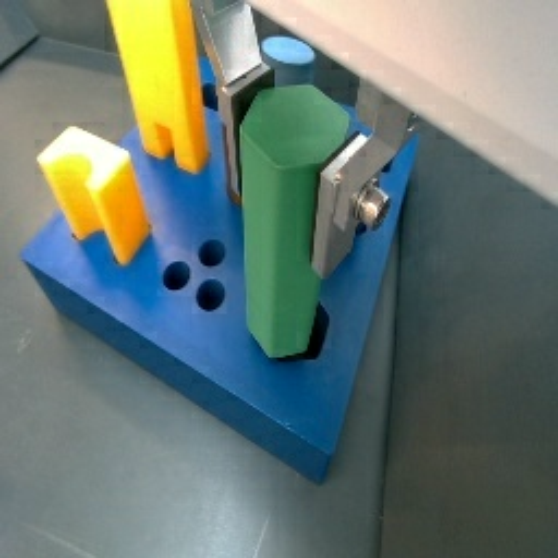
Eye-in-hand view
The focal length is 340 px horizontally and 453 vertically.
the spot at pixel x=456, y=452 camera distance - 18 centimeters.
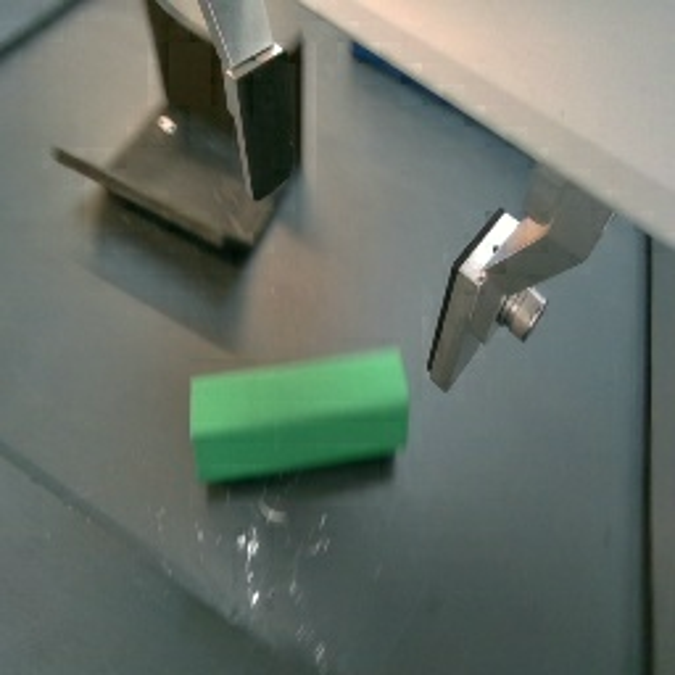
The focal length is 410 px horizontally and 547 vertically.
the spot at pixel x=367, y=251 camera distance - 28 centimeters.
